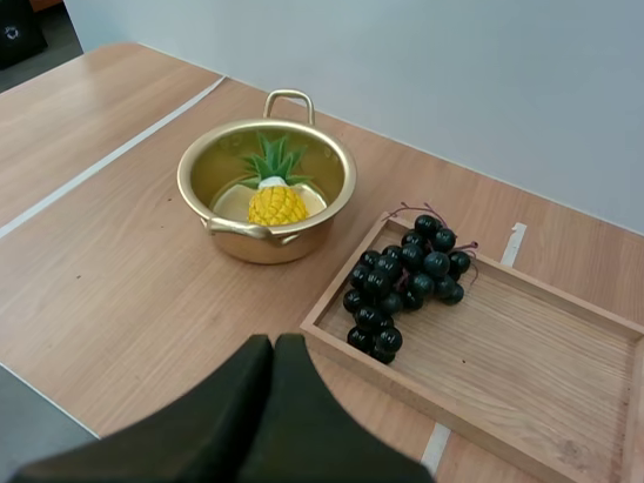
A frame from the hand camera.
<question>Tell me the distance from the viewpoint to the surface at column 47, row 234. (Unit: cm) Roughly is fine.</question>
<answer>45</answer>
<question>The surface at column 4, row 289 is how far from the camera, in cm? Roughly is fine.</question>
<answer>41</answer>
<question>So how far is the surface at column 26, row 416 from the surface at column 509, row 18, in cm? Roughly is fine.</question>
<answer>120</answer>
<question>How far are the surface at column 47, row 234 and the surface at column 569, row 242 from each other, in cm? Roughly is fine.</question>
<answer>54</answer>
